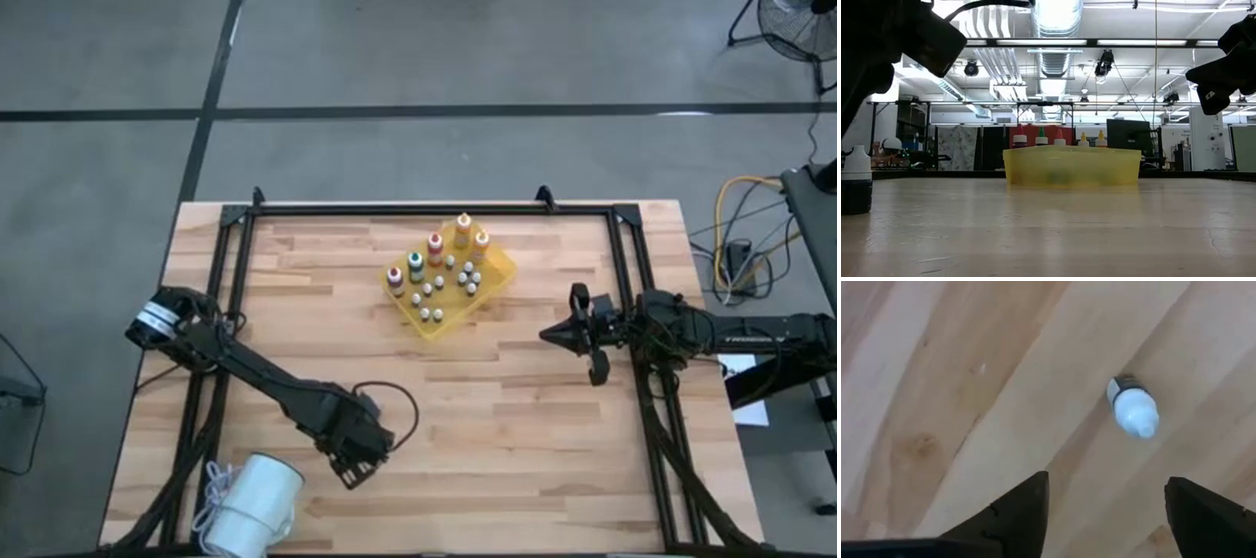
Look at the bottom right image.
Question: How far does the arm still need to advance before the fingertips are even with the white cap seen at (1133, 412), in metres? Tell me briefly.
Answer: 0.009 m.

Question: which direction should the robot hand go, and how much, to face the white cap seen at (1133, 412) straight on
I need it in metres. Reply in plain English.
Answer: 0.009 m to the right and 0.027 m up to line up with the white cap seen at (1133, 412).

